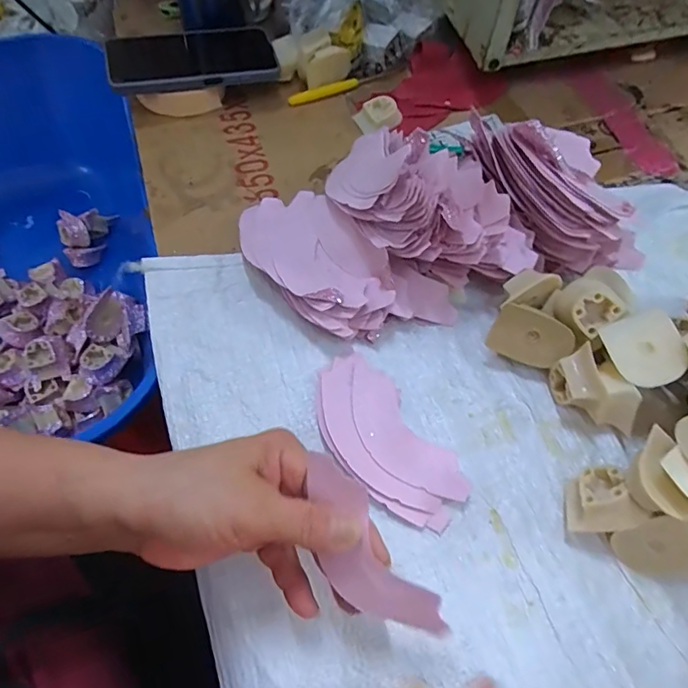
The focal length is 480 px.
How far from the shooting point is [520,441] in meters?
0.351

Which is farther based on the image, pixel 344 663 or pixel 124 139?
pixel 124 139

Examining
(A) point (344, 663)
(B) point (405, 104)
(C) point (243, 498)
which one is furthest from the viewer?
(B) point (405, 104)

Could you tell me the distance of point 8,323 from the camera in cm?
56.7

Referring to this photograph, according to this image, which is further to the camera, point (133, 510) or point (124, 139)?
point (124, 139)

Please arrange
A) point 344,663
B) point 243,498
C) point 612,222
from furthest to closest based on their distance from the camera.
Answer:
point 612,222, point 344,663, point 243,498

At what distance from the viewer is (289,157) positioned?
0.465 metres

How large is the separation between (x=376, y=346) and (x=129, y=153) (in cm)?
52.6

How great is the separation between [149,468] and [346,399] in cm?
15.3

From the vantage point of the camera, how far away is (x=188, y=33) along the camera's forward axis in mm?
509

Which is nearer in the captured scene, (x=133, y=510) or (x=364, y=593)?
(x=133, y=510)

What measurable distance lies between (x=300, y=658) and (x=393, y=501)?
0.106m

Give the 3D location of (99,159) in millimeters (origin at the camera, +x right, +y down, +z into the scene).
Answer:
(-358, -270, 708)

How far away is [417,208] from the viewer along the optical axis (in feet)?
1.110

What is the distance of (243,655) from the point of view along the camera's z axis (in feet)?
0.917

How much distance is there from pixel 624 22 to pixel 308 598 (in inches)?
24.19

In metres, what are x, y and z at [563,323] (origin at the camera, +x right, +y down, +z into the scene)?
(0.161, -0.015, 0.354)

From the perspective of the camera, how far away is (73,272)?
2.140ft

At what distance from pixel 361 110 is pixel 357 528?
1.386ft

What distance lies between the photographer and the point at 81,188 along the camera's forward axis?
2.413 feet

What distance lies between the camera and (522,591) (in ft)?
1.002

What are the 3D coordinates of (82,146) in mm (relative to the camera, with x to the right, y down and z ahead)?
(-386, -291, 712)

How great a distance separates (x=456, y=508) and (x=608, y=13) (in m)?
0.527
